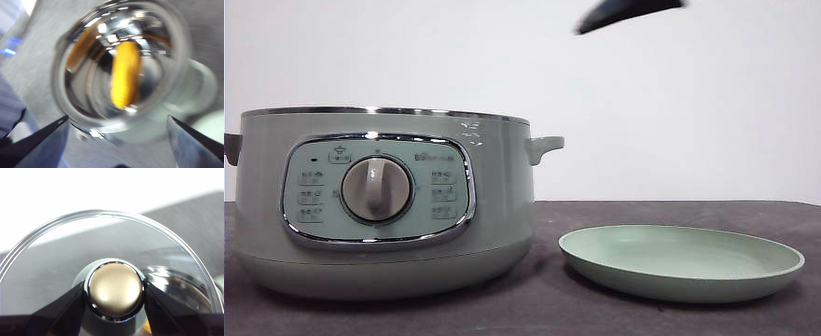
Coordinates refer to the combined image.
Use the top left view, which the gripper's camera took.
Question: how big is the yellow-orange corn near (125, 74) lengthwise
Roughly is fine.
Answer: 129mm

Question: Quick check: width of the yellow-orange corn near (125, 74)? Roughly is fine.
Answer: 50mm

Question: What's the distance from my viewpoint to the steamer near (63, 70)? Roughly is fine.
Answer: 324mm

